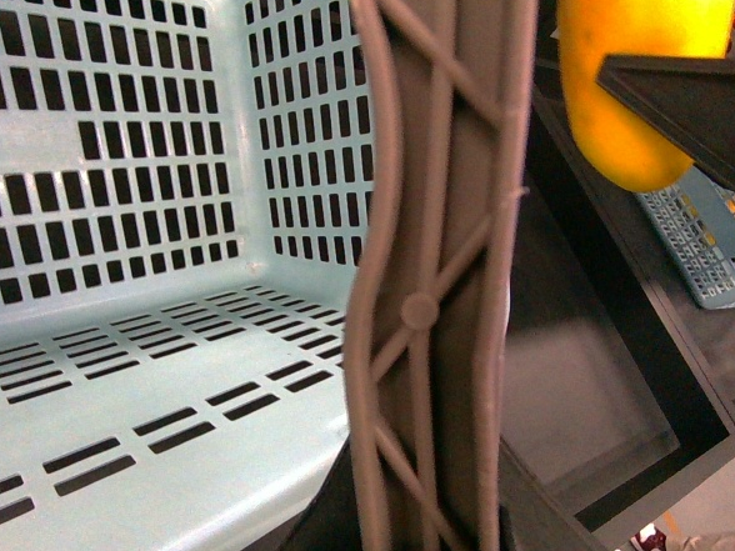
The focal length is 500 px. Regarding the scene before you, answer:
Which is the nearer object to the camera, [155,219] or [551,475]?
[155,219]

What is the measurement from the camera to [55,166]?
0.274m

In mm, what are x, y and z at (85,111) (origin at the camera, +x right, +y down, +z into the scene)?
(-159, -92, 281)

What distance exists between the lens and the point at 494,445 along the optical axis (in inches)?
2.42

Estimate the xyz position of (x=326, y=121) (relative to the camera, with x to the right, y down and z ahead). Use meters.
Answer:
(-0.024, -0.093, 0.303)

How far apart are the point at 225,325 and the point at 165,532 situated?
0.159 meters

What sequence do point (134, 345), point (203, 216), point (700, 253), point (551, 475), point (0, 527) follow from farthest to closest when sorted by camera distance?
1. point (700, 253)
2. point (551, 475)
3. point (203, 216)
4. point (134, 345)
5. point (0, 527)

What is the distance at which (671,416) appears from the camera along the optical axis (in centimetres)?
76.0

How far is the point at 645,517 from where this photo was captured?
1.763 feet

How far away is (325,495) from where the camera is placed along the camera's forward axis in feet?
0.225

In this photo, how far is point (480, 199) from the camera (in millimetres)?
63

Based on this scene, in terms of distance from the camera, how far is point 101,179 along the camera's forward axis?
0.289 meters

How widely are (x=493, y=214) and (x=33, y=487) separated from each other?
0.561 ft

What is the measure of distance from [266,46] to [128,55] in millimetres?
83

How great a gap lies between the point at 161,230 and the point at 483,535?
290 millimetres

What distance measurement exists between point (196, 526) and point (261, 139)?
0.259 metres

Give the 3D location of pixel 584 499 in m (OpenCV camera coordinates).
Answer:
(0.263, 0.271, 0.594)

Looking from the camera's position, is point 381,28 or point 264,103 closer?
point 381,28

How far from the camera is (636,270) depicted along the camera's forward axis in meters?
0.808

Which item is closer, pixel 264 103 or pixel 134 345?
pixel 134 345

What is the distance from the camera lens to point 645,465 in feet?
2.223

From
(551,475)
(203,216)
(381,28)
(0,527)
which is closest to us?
(381,28)

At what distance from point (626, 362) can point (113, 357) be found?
76.9 cm
